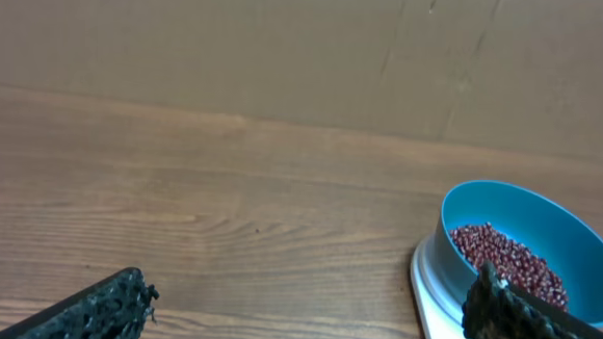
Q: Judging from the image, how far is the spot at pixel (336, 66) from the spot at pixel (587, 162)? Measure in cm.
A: 53.6
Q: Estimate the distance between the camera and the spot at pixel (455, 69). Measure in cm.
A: 55.7
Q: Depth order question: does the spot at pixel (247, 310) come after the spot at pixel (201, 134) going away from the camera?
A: no
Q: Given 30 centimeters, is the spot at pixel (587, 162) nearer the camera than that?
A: no
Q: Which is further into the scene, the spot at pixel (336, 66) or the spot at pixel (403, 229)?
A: spot at pixel (336, 66)
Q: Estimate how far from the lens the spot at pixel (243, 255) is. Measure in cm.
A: 37.6
